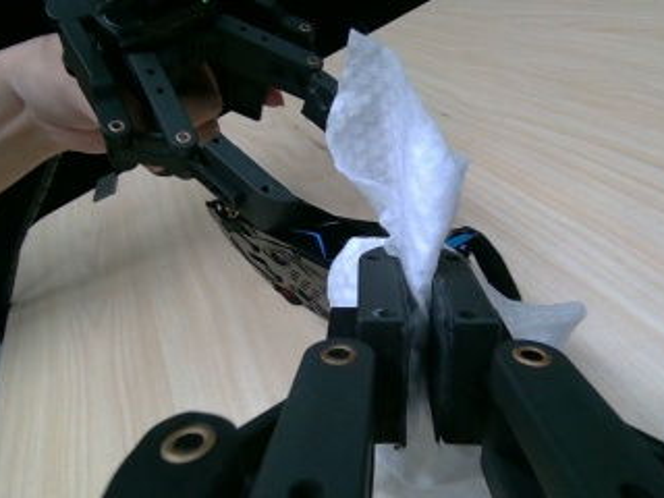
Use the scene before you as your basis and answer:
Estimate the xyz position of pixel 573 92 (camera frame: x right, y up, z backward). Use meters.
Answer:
(0.159, 0.103, -0.284)

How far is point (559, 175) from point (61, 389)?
30.2 cm

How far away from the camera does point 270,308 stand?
24.7 centimetres

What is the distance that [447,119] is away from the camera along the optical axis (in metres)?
0.318

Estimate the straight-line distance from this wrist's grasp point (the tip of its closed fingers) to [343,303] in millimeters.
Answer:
19

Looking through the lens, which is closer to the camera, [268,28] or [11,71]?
[268,28]

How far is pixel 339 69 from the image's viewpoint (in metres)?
0.456

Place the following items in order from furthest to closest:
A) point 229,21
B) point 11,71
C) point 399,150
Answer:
1. point 11,71
2. point 229,21
3. point 399,150

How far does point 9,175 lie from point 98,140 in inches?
2.91

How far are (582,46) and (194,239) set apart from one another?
0.317m

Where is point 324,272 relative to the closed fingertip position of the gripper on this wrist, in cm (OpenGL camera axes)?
(-1.9, -0.2, -4.4)

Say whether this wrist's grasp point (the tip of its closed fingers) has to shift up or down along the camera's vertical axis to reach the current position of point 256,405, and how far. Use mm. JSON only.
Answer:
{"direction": "down", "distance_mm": 64}

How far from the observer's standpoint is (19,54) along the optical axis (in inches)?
9.00

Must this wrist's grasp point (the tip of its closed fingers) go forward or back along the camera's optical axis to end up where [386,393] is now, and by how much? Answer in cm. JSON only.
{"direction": "back", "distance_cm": 3.5}

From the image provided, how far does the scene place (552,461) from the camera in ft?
0.157

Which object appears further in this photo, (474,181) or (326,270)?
(474,181)

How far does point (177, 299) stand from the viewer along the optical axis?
11.18 inches

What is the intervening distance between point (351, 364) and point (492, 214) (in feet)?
0.625

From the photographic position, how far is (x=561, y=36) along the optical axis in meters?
0.343

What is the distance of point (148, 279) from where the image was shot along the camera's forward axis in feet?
1.026

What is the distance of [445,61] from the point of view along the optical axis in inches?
15.20

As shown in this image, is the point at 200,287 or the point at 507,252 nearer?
the point at 507,252

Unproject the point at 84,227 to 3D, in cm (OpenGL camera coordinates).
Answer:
(-21.6, 1.9, -41.0)

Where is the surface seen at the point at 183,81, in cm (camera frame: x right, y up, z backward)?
(-7.0, 7.9, -21.8)

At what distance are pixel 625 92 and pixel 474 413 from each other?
27.6cm

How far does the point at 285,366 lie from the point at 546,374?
16.7 cm

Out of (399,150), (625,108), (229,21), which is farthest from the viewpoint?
(625,108)
